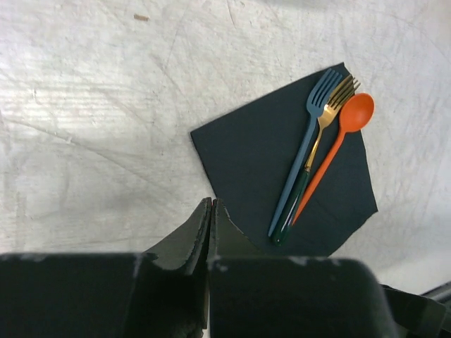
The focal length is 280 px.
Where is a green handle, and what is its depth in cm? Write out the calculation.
Pixel: (284, 225)
Endpoints: (275, 244), (308, 168)
Size in the image = sqrt((308 - 275)^2 + (244 - 168)^2) = 83 px
Physical size ≈ 8.6 cm
Distance from the camera = focal length * physical size / size in the image = 280 * 8.6 / 83 = 29.0 cm
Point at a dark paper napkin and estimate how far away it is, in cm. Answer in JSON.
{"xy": [246, 148], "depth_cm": 26.1}
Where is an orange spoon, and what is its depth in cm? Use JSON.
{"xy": [356, 114], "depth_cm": 30.8}
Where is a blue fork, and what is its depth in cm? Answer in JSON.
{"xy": [320, 94], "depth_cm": 28.7}
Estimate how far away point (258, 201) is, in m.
0.275
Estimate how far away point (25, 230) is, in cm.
19.0
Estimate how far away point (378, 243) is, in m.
0.377
